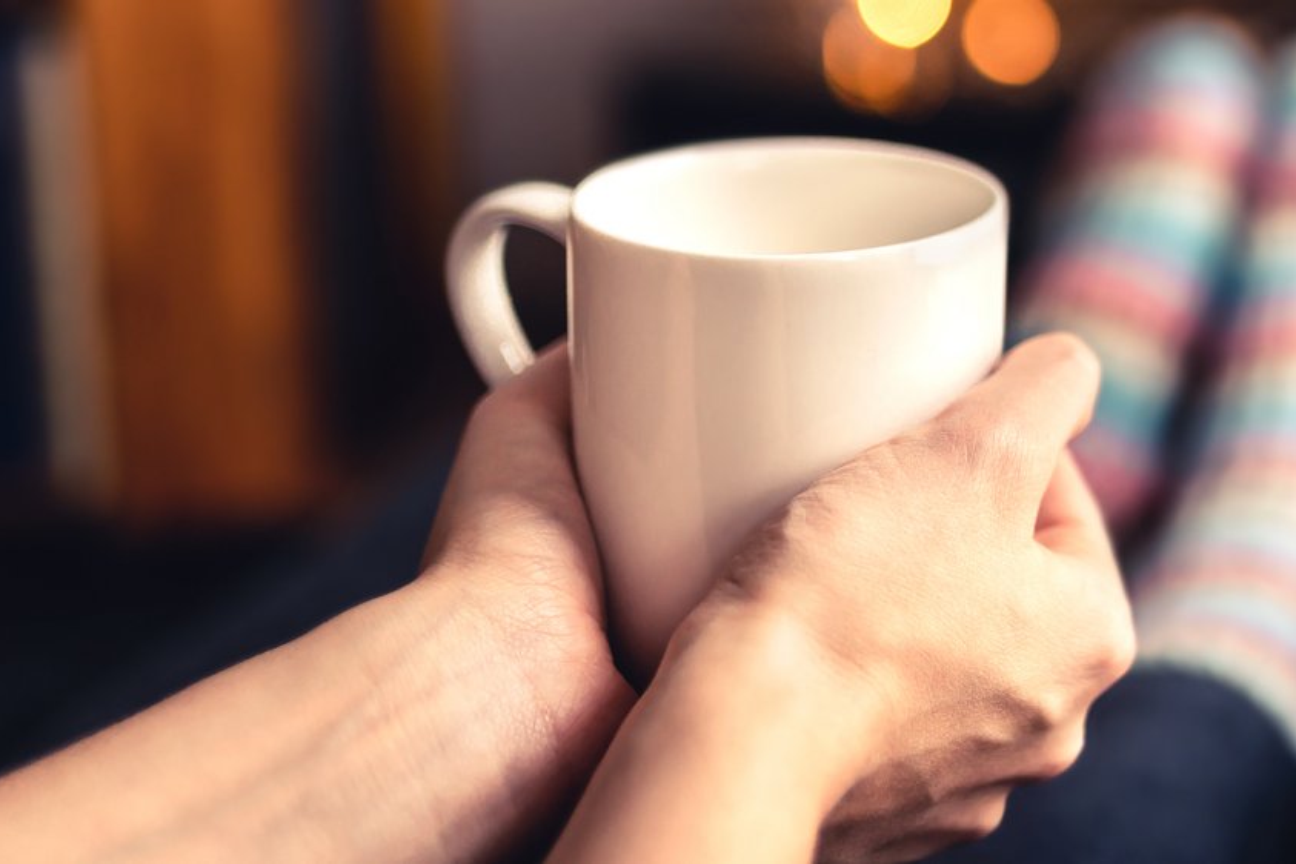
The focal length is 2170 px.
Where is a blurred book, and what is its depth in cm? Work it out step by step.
Location: (68, 272)
Endpoints: (45, 28), (91, 508)
Size in the image = sqrt((91 - 45)**2 + (508 - 28)**2) = 482 px
True size ~ 24.3 cm
Distance = focal length * true size / size in the image = 2170 * 24.3 / 482 = 109.4 cm
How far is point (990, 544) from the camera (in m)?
0.443
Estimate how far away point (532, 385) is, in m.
0.488
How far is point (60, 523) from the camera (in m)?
1.138
